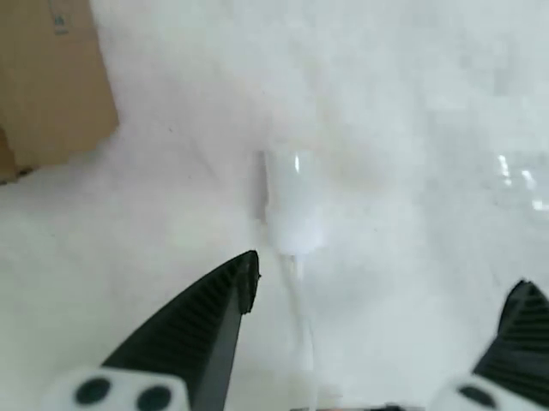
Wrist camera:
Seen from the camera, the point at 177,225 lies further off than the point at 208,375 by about 8 cm.
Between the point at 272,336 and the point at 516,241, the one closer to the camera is the point at 516,241.
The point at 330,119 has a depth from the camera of 14 cm.
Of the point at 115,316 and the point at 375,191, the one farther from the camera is the point at 115,316.
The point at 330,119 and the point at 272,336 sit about 11 cm from each other.
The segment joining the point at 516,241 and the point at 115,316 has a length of 19 cm.
